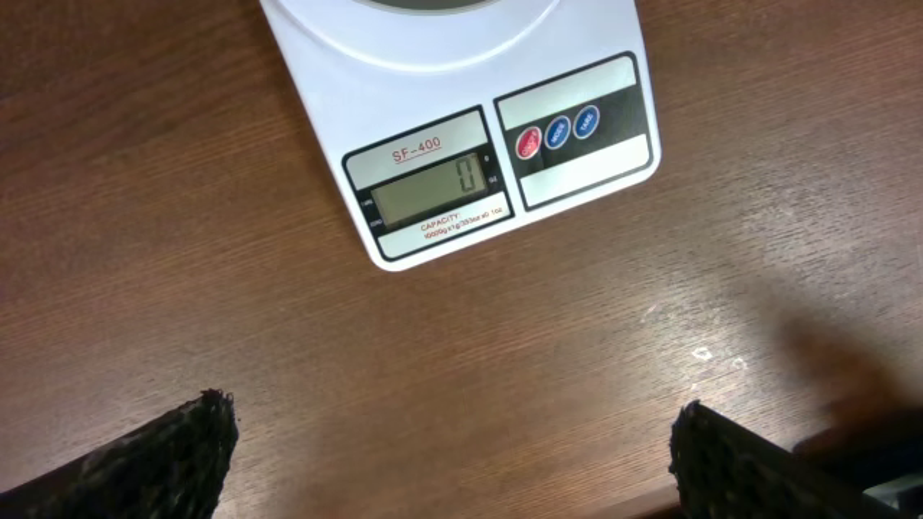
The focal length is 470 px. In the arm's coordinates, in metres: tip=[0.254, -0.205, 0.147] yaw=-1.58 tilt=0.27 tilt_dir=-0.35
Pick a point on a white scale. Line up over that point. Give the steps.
White scale: pixel (479, 100)
Where the gripper would land: (433, 262)
Gap right in the picture ≈ 0.020 m
Gap up in the picture ≈ 0.080 m
Picture right, in the arm's axes = (cos(yaw), sin(yaw)) = (cos(-1.58), sin(-1.58)) = (-0.009, -1.000)
Picture up, in the arm's axes = (-sin(yaw), cos(yaw)) = (1.000, -0.009)
Move = gap right × picture right + gap up × picture up = 0.020 × (-0.009, -1.000) + 0.080 × (1.000, -0.009) = (0.080, -0.021) m
Target = tip + move = (0.254, -0.205) + (0.080, -0.021) = (0.334, -0.226) m
Distance to move = √(0.080² + (-0.021)²) = 0.083 m
Lined up before the move (within 0.02 m)? 0.083 ≥ 0.02, so no
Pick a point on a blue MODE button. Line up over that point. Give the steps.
Blue MODE button: pixel (587, 117)
Where the gripper would land: (433, 262)
Gap right in the picture ≈ 0.072 m
Gap up in the picture ≈ 0.075 m
Picture right, in the arm's axes = (cos(yaw), sin(yaw)) = (cos(-1.58), sin(-1.58)) = (-0.009, -1.000)
Picture up, in the arm's axes = (-sin(yaw), cos(yaw)) = (1.000, -0.009)
Move = gap right × picture right + gap up × picture up = 0.072 × (-0.009, -1.000) + 0.075 × (1.000, -0.009) = (0.074, -0.073) m
Target = tip + move = (0.254, -0.205) + (0.074, -0.073) = (0.328, -0.278) m
Distance to move = √(0.074² + (-0.073)²) = 0.104 m
Lined up before the move (within 0.02 m)? 0.104 ≥ 0.02, so no
